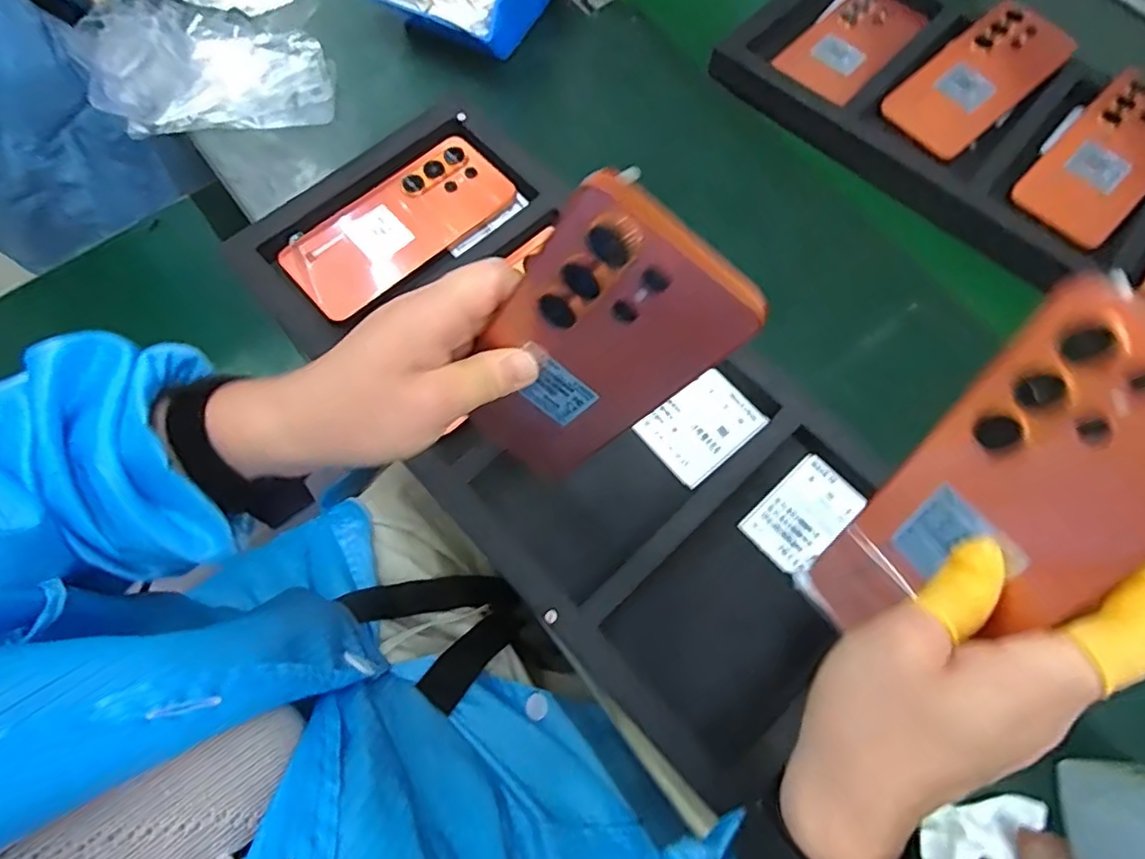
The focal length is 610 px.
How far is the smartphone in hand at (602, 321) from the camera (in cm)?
26.2
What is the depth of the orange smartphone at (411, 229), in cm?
46.1
